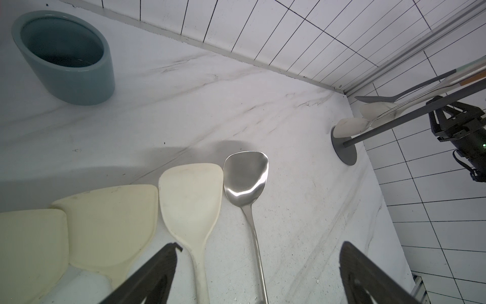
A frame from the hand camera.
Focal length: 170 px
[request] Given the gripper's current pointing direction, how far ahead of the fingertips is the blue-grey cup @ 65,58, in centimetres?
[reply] That'd be 19 centimetres.
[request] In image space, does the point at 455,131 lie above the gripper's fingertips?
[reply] Yes.
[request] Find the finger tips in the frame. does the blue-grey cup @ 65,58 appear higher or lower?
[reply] The blue-grey cup @ 65,58 is higher in the frame.
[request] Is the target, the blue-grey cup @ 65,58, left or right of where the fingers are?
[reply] It's left for the blue-grey cup @ 65,58.
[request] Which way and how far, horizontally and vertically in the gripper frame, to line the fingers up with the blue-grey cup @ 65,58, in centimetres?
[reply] Move the gripper 24 centimetres left and 9 centimetres up.
